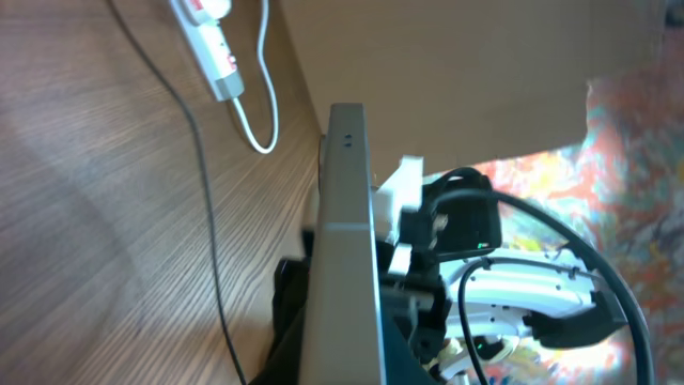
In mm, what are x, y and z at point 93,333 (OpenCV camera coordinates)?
(-197, 110, 270)

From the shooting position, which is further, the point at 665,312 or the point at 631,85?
the point at 665,312

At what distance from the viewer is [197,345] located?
0.372 meters

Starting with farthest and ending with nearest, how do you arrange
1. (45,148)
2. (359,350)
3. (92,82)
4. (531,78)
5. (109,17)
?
(531,78)
(109,17)
(92,82)
(45,148)
(359,350)

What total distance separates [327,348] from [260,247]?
49.2cm

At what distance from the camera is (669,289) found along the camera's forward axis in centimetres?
245.3

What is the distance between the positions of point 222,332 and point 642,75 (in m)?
2.626

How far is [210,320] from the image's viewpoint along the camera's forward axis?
39.9 centimetres

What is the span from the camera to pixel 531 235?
8.119ft

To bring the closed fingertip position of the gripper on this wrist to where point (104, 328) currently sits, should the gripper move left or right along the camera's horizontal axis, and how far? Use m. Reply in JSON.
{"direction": "left", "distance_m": 0.193}

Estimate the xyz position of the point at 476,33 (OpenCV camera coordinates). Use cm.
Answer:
(29.7, -35.5, 76.6)

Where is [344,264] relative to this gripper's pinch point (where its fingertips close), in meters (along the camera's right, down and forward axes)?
(0.001, -0.018, -0.020)

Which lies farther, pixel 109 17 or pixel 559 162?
pixel 559 162

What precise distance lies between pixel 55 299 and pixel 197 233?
0.532 feet

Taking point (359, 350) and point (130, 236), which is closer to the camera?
point (359, 350)

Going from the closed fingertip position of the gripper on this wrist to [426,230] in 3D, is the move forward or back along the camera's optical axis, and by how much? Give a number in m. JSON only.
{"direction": "forward", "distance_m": 0.066}

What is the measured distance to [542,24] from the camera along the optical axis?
2.413 ft

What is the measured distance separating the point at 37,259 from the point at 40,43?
0.555ft

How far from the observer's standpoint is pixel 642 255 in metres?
2.395

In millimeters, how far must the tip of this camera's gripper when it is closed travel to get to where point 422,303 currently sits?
115

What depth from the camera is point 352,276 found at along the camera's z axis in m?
0.073

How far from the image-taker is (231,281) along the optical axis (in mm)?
449

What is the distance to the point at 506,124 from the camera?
861 millimetres

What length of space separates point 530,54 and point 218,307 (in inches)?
31.79

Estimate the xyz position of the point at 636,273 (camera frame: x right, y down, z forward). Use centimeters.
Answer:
(210.1, 57.2, 245.1)

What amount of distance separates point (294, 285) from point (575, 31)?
2.792 feet

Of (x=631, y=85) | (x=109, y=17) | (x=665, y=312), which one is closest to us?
(x=109, y=17)
